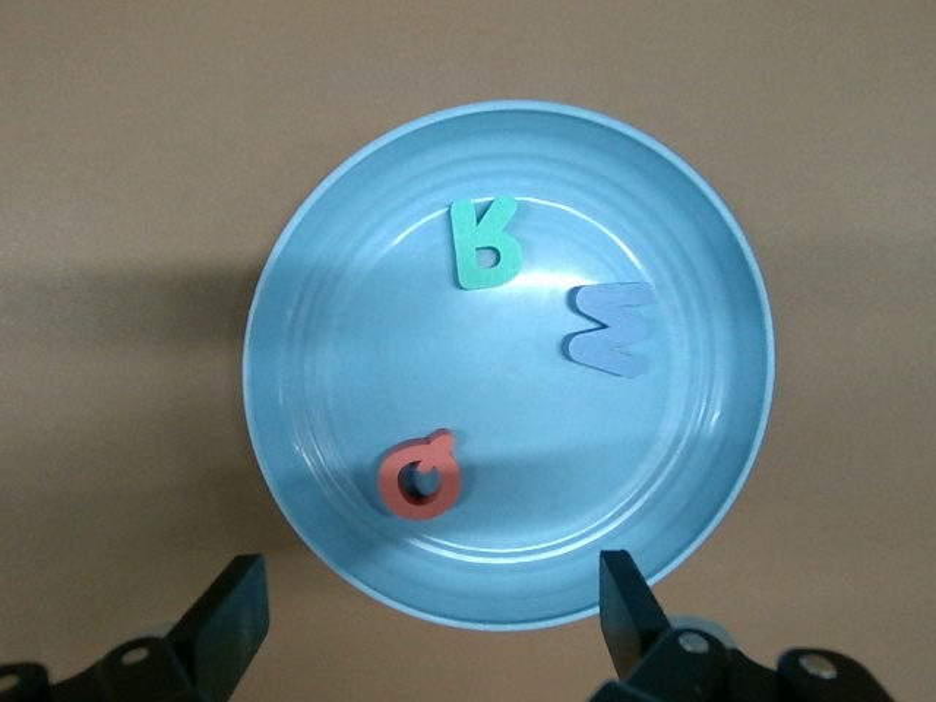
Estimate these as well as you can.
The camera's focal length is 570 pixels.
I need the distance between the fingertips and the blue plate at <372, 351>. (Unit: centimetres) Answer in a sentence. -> The blue plate at <372, 351> is located 8.6 centimeters from the end effector's fingertips.
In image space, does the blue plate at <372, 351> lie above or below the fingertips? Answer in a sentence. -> In the image, the blue plate at <372, 351> is above the fingertips.
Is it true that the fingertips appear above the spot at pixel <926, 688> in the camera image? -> Yes.
